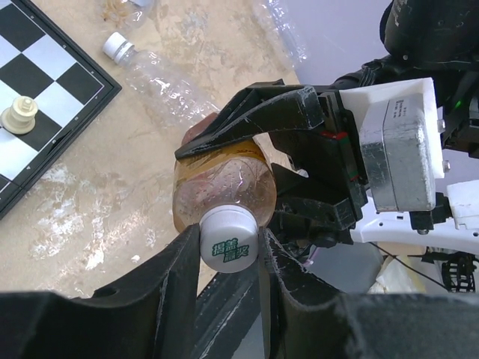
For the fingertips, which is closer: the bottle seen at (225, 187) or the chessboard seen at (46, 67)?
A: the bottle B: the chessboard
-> A
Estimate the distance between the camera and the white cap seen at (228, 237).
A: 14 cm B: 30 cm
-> A
